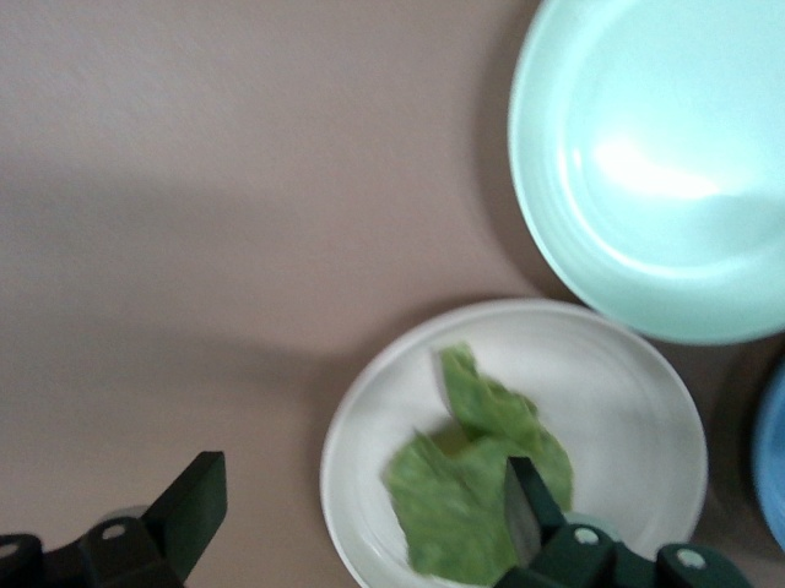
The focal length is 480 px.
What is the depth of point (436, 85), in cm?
22.5
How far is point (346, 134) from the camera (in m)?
0.229
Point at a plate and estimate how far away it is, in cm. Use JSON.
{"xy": [612, 406], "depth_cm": 25.2}
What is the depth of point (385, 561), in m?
0.265
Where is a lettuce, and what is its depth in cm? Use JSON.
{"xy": [474, 479], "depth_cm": 24.6}
